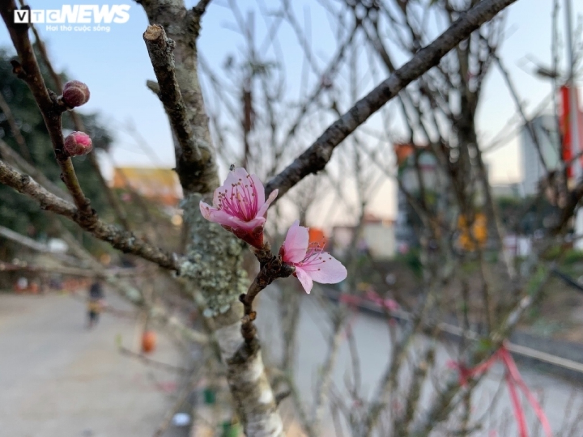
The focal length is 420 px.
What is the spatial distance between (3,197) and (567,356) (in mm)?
10020

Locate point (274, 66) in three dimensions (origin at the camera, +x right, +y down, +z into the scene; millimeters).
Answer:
(-95, -840, 2301)

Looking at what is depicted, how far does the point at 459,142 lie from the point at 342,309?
1.24 meters

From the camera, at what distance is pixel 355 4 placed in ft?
4.82

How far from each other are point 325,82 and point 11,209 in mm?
10306

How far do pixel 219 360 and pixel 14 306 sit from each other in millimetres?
12730

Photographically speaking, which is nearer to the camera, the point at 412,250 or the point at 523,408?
the point at 523,408

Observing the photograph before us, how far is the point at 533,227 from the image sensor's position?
1636 millimetres

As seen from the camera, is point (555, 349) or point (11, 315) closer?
point (555, 349)

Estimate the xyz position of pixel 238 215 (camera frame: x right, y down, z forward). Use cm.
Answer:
(-7, 0, 51)

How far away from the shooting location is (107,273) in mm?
1586

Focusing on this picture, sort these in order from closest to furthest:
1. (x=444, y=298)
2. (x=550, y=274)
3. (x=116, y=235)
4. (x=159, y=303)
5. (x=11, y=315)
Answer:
(x=116, y=235)
(x=550, y=274)
(x=444, y=298)
(x=159, y=303)
(x=11, y=315)

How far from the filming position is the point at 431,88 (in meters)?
1.57

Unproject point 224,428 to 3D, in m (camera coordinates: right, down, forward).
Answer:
(-0.55, 1.72, 3.42)

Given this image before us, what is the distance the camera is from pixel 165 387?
5.22 meters

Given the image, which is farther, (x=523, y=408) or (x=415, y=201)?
(x=523, y=408)

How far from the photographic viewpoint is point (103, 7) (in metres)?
0.89

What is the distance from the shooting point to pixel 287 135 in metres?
2.13

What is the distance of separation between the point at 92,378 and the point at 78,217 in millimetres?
6686

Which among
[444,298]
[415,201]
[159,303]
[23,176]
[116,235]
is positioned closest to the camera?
[23,176]

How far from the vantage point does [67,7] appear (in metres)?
0.87

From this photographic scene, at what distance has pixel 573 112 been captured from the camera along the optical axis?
2.15 m

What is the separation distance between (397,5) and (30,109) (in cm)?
740
